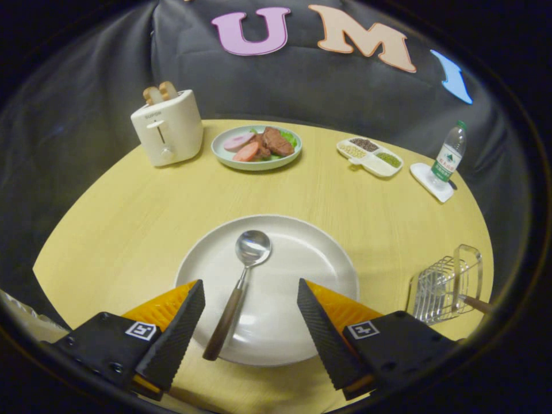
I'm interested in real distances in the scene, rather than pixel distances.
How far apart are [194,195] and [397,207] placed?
39.5 cm

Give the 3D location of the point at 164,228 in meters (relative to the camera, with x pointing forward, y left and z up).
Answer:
(0.269, 0.182, -0.040)

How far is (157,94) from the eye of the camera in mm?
308

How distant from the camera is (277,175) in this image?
0.377m

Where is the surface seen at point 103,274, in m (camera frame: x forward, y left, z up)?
(0.191, 0.282, -0.127)

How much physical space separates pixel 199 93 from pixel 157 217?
69.3 cm

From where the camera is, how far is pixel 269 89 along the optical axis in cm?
58.0

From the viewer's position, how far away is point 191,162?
0.410 meters

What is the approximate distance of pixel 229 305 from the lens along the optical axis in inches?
6.27

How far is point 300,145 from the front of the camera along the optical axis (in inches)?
16.15

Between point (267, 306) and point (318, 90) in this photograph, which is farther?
point (318, 90)

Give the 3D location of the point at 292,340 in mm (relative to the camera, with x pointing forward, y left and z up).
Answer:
(157, -24, -168)

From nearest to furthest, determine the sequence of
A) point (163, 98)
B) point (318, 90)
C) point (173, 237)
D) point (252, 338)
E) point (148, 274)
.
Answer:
point (252, 338) < point (148, 274) < point (173, 237) < point (163, 98) < point (318, 90)

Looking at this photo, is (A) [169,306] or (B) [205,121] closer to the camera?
(A) [169,306]

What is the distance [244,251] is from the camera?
0.228 metres

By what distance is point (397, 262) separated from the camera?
23.6 cm

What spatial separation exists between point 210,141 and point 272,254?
1.400 feet

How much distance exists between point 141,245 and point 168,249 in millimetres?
57

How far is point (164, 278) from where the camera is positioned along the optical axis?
0.681 feet

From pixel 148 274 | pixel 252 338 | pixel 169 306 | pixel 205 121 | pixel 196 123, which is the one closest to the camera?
pixel 169 306

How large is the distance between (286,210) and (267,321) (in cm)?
19.5

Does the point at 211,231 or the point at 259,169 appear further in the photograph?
the point at 259,169

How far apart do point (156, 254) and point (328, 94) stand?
731 millimetres
